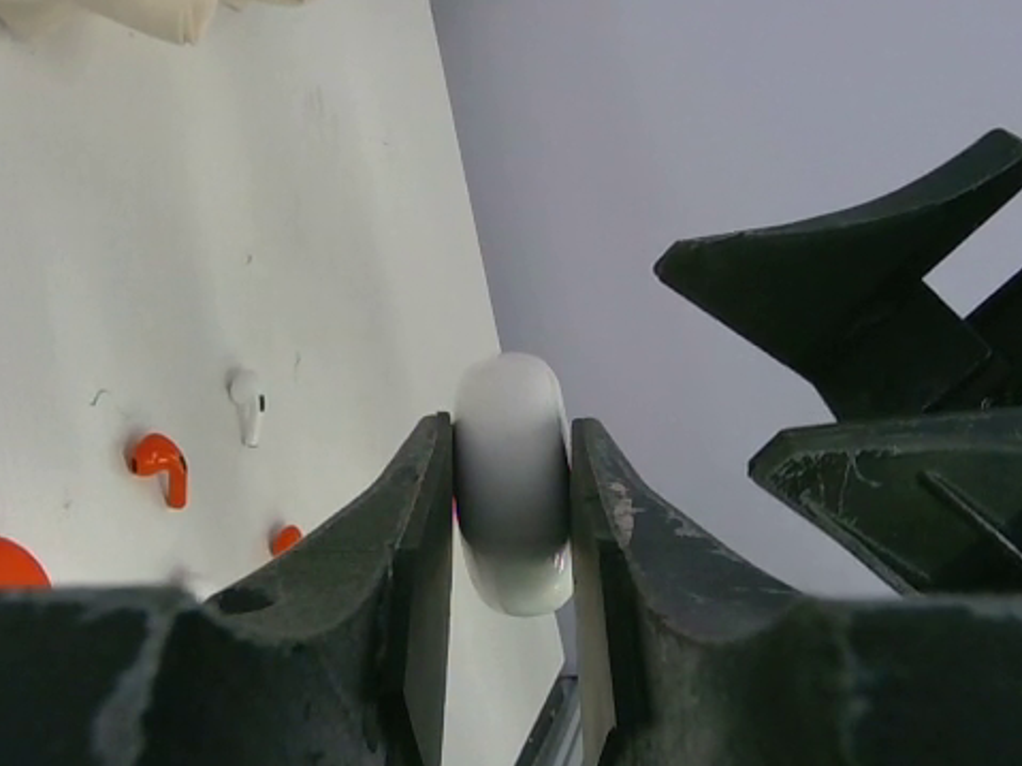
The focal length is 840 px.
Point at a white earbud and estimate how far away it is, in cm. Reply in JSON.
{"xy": [244, 391], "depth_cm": 36.4}
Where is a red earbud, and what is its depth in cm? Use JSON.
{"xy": [158, 455], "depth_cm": 29.5}
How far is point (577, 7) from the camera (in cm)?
81.4
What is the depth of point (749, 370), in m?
0.785
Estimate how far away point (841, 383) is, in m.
0.275
